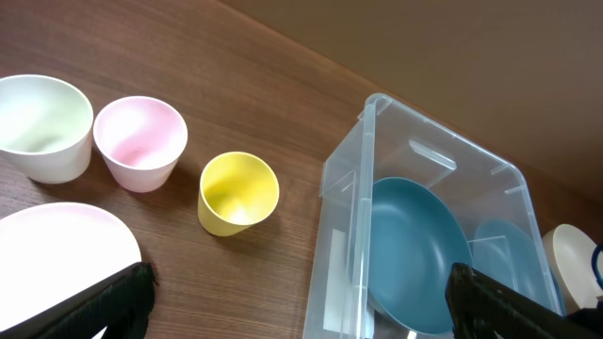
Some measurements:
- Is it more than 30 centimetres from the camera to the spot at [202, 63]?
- yes
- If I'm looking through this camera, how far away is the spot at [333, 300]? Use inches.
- 12.7 inches
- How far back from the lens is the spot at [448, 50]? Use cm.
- 53.2 centimetres
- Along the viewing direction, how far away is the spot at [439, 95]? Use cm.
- 61.6 centimetres
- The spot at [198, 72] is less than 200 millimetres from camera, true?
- no
